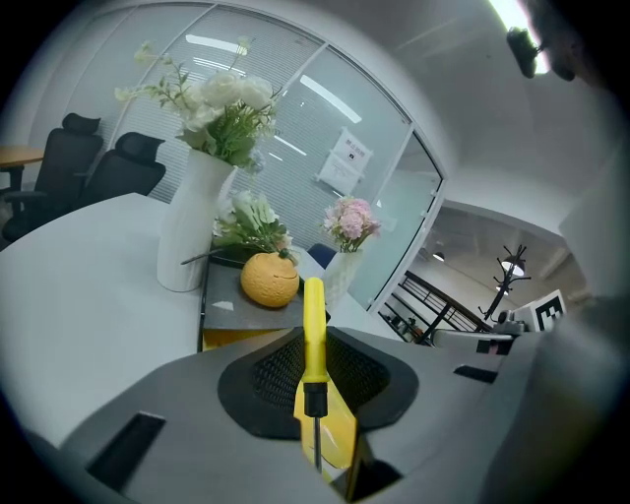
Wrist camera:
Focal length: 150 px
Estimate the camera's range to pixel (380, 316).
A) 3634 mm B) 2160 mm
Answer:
B) 2160 mm
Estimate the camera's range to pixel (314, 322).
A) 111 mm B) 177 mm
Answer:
A) 111 mm
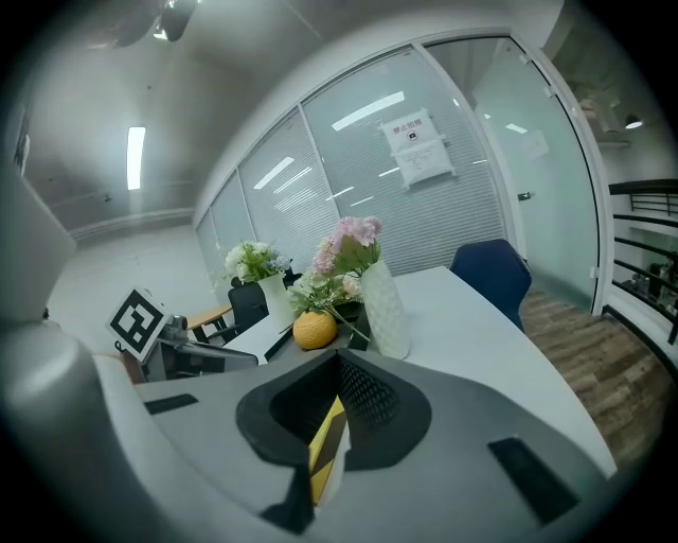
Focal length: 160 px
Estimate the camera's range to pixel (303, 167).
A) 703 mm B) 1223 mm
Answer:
B) 1223 mm
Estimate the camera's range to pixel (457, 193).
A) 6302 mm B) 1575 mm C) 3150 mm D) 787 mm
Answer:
D) 787 mm
